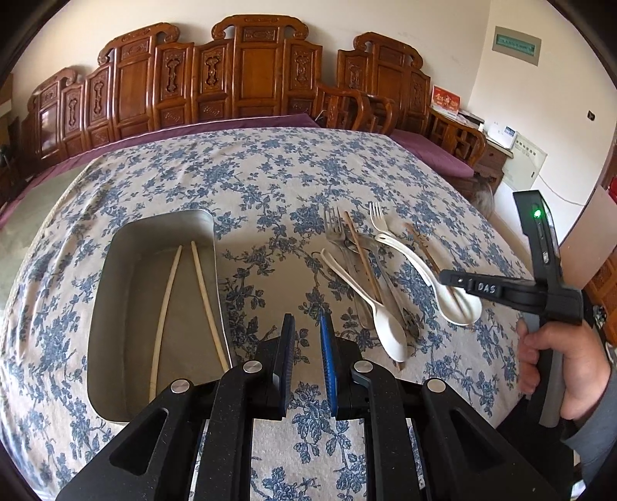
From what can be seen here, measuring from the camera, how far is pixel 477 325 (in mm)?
240

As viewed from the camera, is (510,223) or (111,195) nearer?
(111,195)

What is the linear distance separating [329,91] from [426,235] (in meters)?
0.96

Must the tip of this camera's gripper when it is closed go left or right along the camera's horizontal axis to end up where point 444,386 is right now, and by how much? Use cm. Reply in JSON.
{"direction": "right", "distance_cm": 4.6}

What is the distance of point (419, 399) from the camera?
0.206 feet

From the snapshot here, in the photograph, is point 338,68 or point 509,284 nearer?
point 509,284

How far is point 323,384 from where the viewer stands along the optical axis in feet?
0.61

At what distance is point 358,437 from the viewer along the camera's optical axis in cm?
15.3

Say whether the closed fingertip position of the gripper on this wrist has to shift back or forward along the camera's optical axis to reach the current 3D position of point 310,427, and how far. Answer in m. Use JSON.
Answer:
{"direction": "forward", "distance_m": 0.027}

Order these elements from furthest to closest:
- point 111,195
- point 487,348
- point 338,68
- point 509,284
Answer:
1. point 338,68
2. point 111,195
3. point 487,348
4. point 509,284

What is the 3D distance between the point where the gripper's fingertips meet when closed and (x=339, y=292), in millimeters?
128

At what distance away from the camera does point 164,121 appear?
932 millimetres

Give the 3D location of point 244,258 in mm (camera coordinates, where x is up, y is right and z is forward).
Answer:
(5, -74, 270)

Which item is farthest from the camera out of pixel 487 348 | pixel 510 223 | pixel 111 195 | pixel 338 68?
pixel 510 223

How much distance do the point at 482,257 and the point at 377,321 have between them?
27.5cm

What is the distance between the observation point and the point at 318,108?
108.5 cm

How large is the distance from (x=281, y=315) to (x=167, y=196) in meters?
0.28

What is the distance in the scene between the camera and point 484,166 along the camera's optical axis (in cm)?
117.8

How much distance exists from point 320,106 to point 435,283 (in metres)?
1.17

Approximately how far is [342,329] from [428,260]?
0.18m

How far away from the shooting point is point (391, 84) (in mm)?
1127

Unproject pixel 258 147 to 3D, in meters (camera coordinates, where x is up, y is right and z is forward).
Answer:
(0.269, -0.115, 0.501)

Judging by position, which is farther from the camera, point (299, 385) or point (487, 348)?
point (487, 348)

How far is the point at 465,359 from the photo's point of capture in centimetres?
20.8

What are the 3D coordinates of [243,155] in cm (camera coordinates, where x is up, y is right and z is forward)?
(22.8, -13.8, 46.0)

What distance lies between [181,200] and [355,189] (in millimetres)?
302

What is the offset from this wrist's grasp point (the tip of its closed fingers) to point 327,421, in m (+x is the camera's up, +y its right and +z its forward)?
(-0.096, 0.016, 0.032)
